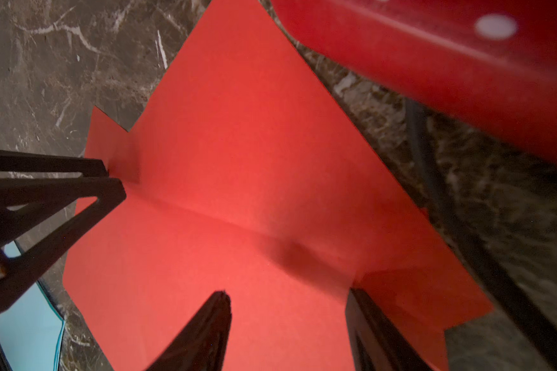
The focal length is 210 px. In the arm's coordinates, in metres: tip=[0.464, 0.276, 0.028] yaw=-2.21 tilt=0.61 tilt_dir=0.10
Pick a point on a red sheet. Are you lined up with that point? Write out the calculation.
Red sheet: pixel (267, 210)
Spot straight below the gripper: (300, 287)
Gap right in the image ≈ -0.019 m
Gap up in the image ≈ 0.034 m
Image right, in the arm's axes = (cos(yaw), sin(yaw)) = (cos(-2.21), sin(-2.21)) = (-0.597, -0.803)
Image up, in the arm's axes = (-sin(yaw), cos(yaw)) = (0.803, -0.597)
Move = gap right × image right + gap up × image up = -0.019 × (-0.597, -0.803) + 0.034 × (0.803, -0.597) = (0.039, -0.005) m
Goal = tip + move = (0.464, 0.276) + (0.039, -0.005) = (0.503, 0.271) m
Length of the move = √(0.039² + (-0.005)²) = 0.039 m
Lined up (within 0.02 m)? 0.039 ≥ 0.02, so no
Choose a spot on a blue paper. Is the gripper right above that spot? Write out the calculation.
Blue paper: pixel (35, 320)
Spot straight below the gripper: (300, 287)
Gap right in the image ≈ -0.357 m
Gap up in the image ≈ -0.122 m
Image right, in the arm's axes = (cos(yaw), sin(yaw)) = (cos(-2.21), sin(-2.21)) = (-0.597, -0.803)
Image up, in the arm's axes = (-sin(yaw), cos(yaw)) = (0.803, -0.597)
Move = gap right × image right + gap up × image up = -0.357 × (-0.597, -0.803) + (-0.122) × (0.803, -0.597) = (0.115, 0.360) m
Goal = tip + move = (0.464, 0.276) + (0.115, 0.360) = (0.579, 0.636) m
Length of the move = √(0.115² + 0.360²) = 0.378 m
Lined up (within 0.02 m)? 0.378 ≥ 0.02, so no
